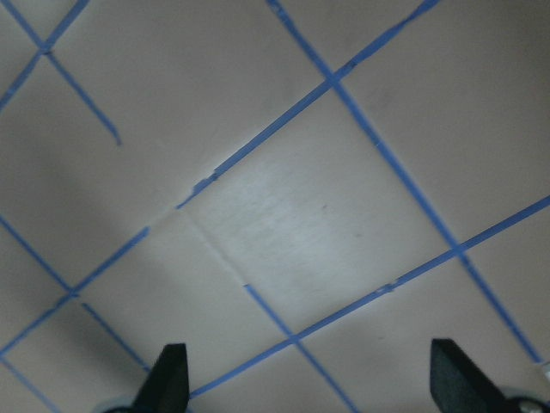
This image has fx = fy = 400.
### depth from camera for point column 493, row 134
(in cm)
41.5 centimeters.

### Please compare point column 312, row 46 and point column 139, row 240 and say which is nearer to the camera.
Point column 312, row 46.

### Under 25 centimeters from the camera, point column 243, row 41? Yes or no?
No.

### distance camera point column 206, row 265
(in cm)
55.8 centimeters.

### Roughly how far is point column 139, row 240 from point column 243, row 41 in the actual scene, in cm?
30.4 centimeters.

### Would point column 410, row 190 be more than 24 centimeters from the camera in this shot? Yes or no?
Yes.

